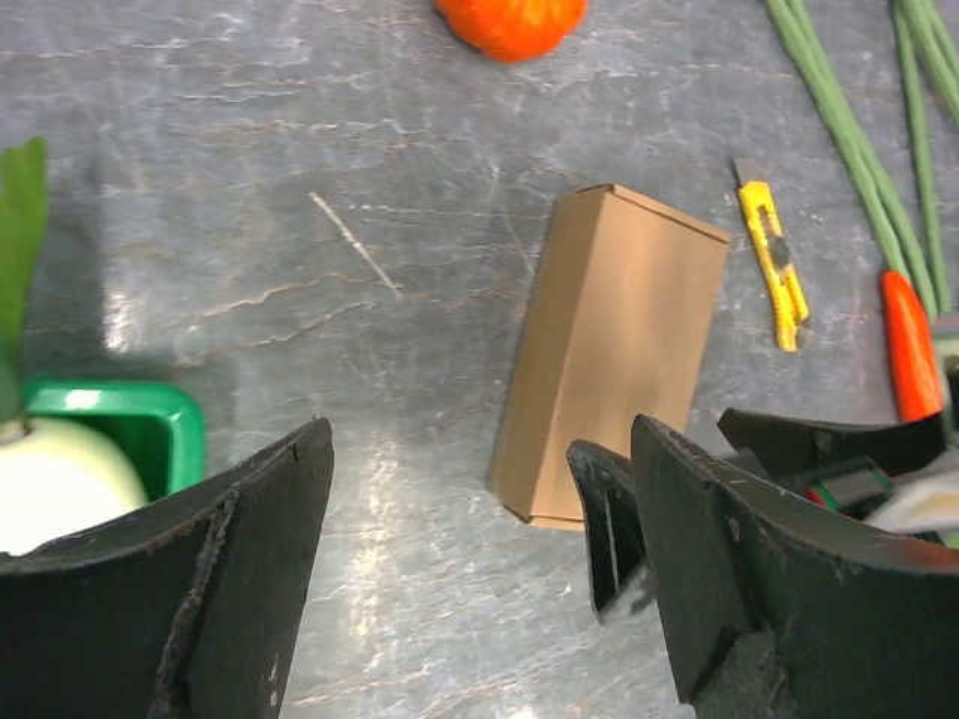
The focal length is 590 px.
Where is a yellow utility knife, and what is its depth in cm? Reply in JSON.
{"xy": [790, 307], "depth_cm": 42.6}
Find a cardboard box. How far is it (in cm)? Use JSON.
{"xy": [631, 268], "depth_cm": 31.2}
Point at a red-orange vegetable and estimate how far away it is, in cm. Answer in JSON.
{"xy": [914, 367], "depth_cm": 47.2}
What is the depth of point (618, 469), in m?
0.23
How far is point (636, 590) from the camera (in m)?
0.21
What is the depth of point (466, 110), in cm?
32.0
